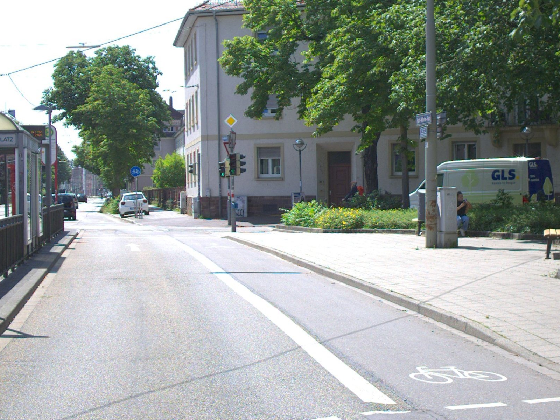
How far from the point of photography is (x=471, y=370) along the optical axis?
10.7m

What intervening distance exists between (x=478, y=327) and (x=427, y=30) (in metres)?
20.9

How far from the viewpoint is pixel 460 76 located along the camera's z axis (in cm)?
3042

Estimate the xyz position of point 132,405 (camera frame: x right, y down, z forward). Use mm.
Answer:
(-1064, 1403, 8661)

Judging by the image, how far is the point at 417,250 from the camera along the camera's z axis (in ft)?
85.0

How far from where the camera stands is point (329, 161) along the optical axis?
2301 inches

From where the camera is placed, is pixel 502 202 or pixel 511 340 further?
pixel 502 202

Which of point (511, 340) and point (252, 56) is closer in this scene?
point (511, 340)

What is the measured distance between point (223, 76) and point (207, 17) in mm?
3179

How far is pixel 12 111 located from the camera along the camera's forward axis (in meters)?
23.2

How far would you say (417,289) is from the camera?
17.3 meters

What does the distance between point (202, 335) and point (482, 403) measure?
14.6 feet

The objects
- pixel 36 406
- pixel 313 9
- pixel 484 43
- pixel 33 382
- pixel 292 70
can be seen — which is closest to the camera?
pixel 36 406

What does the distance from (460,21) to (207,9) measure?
98.3ft

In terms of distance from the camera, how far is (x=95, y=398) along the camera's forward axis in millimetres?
9049

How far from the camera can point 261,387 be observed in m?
9.69

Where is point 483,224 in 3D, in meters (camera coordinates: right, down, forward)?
(5.21, 0.37, 30.65)

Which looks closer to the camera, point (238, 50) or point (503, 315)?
point (503, 315)

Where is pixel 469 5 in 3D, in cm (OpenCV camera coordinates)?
(505, -541, 3189)

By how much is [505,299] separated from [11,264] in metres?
7.50

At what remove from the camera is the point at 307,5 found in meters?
51.2

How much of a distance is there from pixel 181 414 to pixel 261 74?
44.5 meters

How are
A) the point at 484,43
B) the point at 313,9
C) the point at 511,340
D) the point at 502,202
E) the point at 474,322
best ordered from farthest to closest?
the point at 313,9, the point at 502,202, the point at 484,43, the point at 474,322, the point at 511,340
